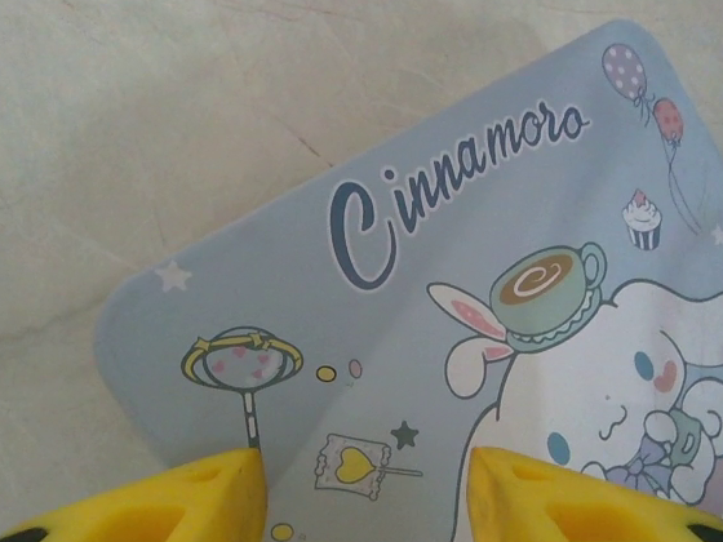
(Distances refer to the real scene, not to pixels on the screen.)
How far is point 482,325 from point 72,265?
0.405 feet

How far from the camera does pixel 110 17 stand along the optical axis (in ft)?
0.56

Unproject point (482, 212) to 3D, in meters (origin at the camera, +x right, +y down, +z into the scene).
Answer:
(0.031, -0.015, 0.131)

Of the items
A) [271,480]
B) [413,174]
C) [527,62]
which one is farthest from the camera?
[527,62]

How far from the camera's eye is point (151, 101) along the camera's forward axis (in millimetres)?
172

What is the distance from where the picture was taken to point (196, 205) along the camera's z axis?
171 millimetres

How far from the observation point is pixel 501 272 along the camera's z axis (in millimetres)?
131

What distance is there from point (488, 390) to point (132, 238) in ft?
0.39

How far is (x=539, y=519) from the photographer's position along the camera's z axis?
0.210 feet

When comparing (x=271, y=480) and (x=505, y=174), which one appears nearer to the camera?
(x=271, y=480)

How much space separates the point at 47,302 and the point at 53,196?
33mm

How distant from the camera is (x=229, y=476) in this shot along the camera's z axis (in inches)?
2.99

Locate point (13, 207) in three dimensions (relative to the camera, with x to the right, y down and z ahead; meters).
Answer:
(-0.105, -0.019, 0.152)

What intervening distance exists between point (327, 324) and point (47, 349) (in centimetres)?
9.5

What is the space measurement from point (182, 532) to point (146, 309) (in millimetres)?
47

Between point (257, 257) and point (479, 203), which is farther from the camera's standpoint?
point (479, 203)

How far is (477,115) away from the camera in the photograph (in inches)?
5.28

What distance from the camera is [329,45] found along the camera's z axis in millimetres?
199

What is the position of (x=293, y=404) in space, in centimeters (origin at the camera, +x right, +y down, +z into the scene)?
(-1.4, 2.8, 10.4)

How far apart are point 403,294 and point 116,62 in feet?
0.42

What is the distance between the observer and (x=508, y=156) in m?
0.14

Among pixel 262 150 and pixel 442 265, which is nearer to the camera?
pixel 442 265

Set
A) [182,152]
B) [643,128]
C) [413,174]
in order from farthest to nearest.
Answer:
[182,152] > [643,128] > [413,174]
